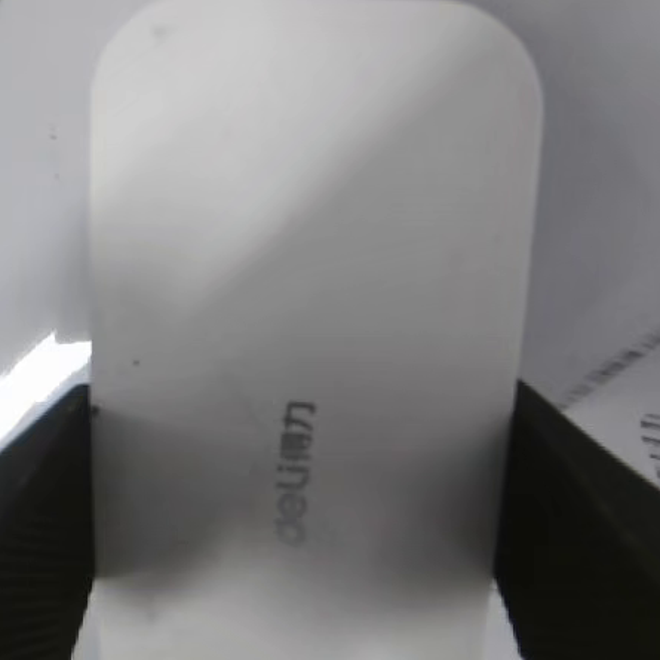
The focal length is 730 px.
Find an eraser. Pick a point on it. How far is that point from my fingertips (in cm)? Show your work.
Where the fingertips would meet: at (293, 429), depth ~ 12.1 cm
Eraser: at (313, 245), depth ~ 9.7 cm
Forward = object depth - fingertip depth = 9.7 - 12.1 = -2.4 cm
Right of the fingertips ~ 0.3 cm
Down from the fingertips ~ -3.0 cm
Total distance = sqrt(forward**2 + right**2 + down**2) = sqrt((-2.4)**2 + 0.3**2 + (-3.0)**2) = 3.9 cm
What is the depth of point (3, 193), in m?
0.145
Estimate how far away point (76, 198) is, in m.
0.144
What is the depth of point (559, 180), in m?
0.144
